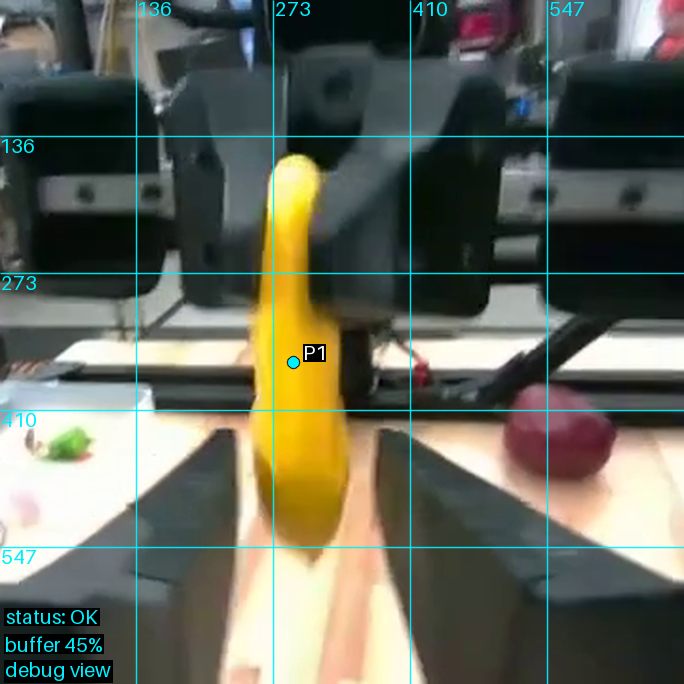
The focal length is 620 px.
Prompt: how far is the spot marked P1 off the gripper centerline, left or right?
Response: left: 0.004 metres

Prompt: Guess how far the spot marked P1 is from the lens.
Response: 0.099 metres

